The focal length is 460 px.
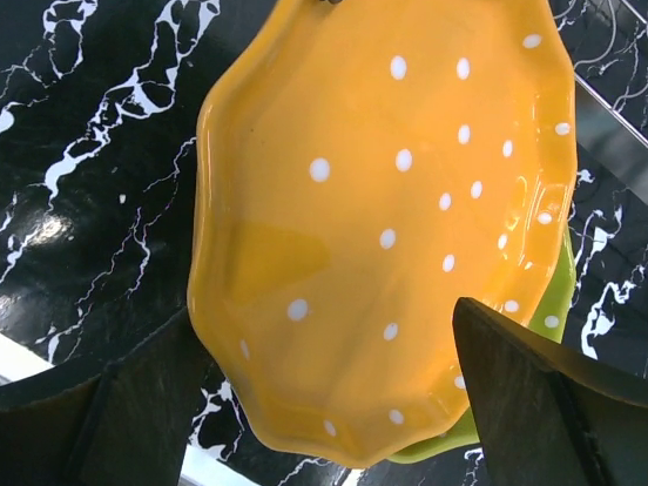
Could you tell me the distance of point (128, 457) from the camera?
9.0cm

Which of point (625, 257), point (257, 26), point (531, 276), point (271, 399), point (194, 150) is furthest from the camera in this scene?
point (625, 257)

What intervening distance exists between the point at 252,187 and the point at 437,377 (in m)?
0.13

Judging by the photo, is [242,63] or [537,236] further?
[537,236]

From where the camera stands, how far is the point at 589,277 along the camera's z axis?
0.32 m

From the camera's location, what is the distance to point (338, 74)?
14.4cm

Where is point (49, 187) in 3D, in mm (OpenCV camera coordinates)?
(-132, -27, 224)

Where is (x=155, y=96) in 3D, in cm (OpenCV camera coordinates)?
(-8.9, -7.7, 24.6)

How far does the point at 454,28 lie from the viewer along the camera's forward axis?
16.9 centimetres

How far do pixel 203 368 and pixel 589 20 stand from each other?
1.305 ft

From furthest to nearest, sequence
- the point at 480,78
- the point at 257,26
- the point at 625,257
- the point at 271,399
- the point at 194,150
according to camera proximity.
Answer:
the point at 625,257
the point at 257,26
the point at 194,150
the point at 480,78
the point at 271,399

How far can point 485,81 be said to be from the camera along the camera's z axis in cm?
18.7

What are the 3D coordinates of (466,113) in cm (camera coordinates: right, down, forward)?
(5.8, -5.2, 18.5)

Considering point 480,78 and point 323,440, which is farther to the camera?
point 480,78

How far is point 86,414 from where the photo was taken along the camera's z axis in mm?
76

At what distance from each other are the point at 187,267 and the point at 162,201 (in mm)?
36

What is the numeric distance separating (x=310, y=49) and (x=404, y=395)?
0.14m

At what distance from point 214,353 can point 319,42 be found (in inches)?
3.75

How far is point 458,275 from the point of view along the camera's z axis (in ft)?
0.68

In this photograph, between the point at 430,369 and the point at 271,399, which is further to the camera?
the point at 430,369

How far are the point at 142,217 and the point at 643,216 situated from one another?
0.36 m

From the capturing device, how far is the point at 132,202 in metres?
0.23

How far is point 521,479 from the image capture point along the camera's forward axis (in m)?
0.09
